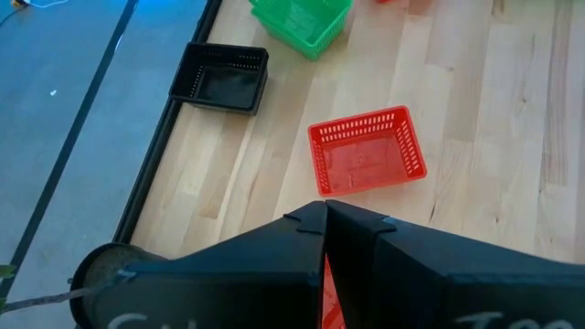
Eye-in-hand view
What does the black basket at [222, 72] measure across?
(A) 12 inches
(B) 6 inches
(C) 3 inches
B
Work out how far the black basket at [222, 72] is from the camera's viewpoint.
(A) 12 inches
(B) 22 inches
(C) 82 inches
(D) 43 inches
B
How far does the green basket at [303, 22] sit from the black basket at [222, 72]?
(A) 4 inches
(B) 8 inches
B
